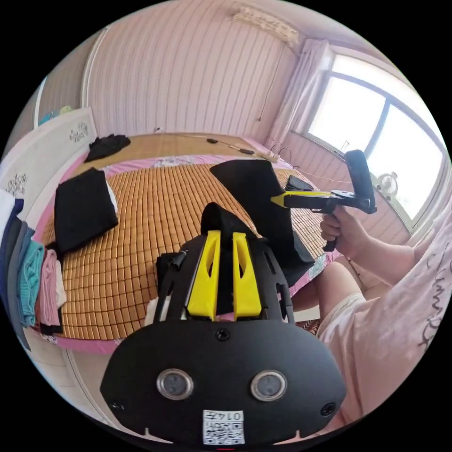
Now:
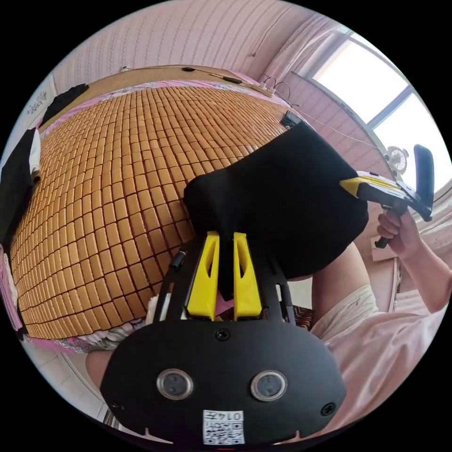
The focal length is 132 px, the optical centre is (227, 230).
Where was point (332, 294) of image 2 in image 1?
[329, 304]
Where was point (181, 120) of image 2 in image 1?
[223, 199]
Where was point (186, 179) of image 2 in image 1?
hidden
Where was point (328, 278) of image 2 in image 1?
[327, 295]
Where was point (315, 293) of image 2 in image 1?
[320, 308]
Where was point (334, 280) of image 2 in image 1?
[330, 295]
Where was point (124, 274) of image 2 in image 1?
hidden
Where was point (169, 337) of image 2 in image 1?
on the gripper
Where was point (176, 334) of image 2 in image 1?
on the gripper
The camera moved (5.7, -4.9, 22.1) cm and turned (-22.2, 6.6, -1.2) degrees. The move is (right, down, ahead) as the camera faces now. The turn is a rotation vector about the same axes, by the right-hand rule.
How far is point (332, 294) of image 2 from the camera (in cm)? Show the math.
Same point in image 1: (329, 304)
Lens distortion: too large to triangulate
Estimated depth: about 25.3 cm
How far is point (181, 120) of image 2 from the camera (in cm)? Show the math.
Same point in image 1: (223, 199)
Lens distortion: too large to triangulate
Estimated depth: about 30.5 cm
